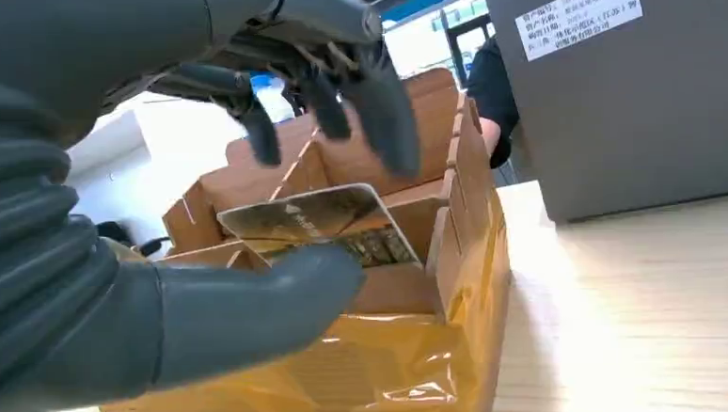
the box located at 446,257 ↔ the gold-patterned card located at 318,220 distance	4.5 cm
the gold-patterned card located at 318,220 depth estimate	12.4 cm
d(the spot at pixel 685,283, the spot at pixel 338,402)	17.7 cm
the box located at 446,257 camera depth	13.5 cm
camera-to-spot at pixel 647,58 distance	24.1 cm
